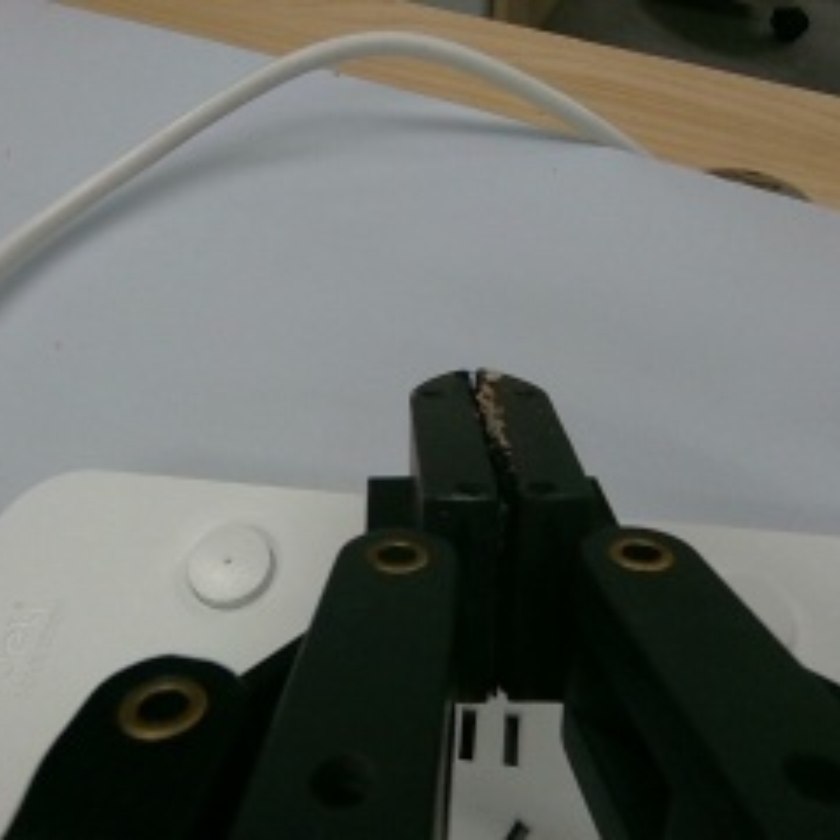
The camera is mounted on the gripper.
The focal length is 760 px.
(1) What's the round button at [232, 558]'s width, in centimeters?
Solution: 1.5 cm.
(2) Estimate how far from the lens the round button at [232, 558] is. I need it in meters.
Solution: 0.129 m.
